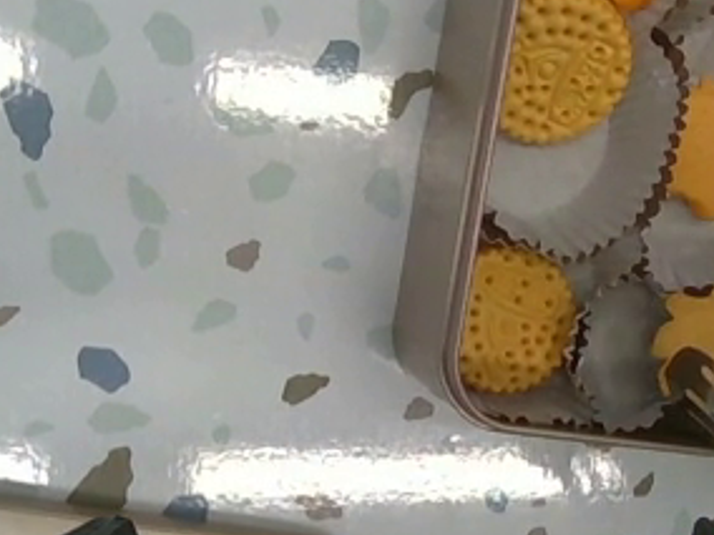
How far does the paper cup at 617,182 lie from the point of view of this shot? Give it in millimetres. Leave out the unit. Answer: 304
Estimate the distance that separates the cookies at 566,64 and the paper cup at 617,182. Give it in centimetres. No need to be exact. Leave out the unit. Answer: 4
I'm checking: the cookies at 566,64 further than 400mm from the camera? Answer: No
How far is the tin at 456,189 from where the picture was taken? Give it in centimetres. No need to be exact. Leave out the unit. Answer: 27
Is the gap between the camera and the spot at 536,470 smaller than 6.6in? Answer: No
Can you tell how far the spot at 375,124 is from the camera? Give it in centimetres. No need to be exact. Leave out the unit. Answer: 31
